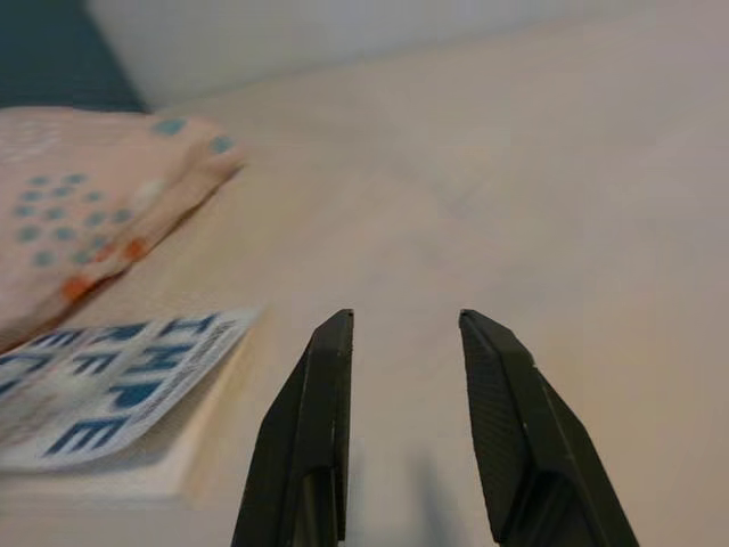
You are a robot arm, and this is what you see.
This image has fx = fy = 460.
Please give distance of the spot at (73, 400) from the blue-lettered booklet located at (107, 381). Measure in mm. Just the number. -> 21
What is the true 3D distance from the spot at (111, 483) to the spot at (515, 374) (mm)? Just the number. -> 250
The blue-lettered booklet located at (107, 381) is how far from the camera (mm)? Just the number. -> 302
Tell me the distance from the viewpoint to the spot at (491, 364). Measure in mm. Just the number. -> 87
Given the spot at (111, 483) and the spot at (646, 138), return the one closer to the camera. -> spot at (111, 483)
